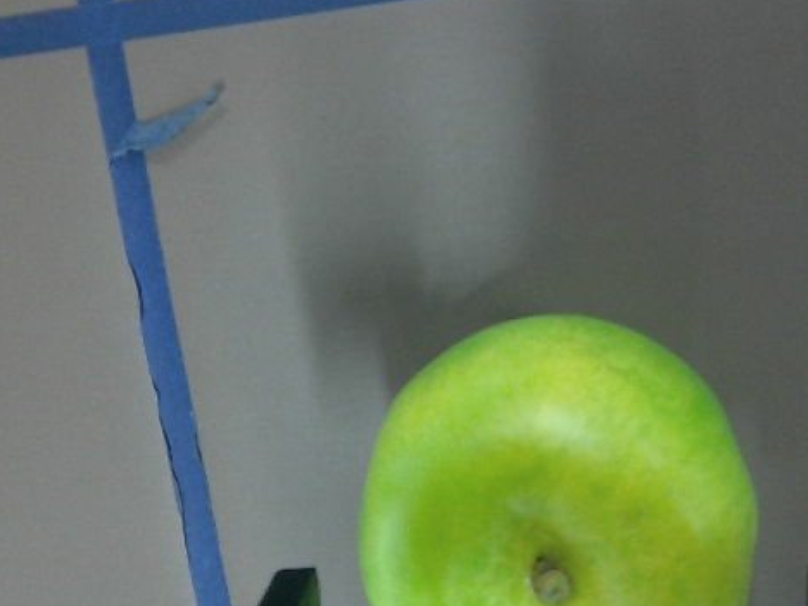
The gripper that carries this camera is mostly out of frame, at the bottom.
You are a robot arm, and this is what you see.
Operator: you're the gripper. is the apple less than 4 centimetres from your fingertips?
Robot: yes
